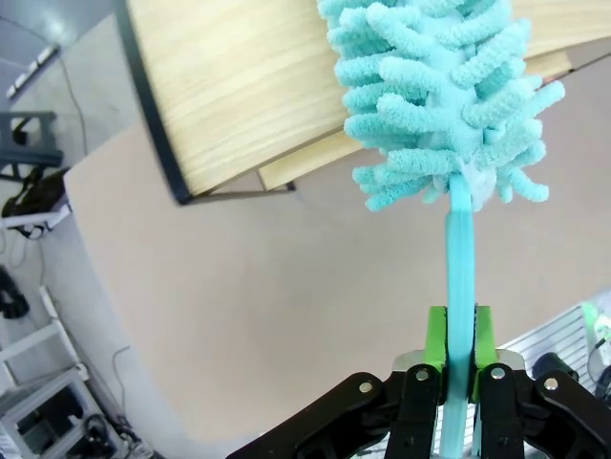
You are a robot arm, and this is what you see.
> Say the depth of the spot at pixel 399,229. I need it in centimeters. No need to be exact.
51 cm
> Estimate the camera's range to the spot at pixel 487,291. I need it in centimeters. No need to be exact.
51 cm
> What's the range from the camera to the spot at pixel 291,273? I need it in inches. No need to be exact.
20 in
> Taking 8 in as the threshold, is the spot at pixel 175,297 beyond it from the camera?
yep
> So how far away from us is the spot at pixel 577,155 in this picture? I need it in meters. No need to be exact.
0.47 m
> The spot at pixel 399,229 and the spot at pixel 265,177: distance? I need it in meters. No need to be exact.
0.26 m
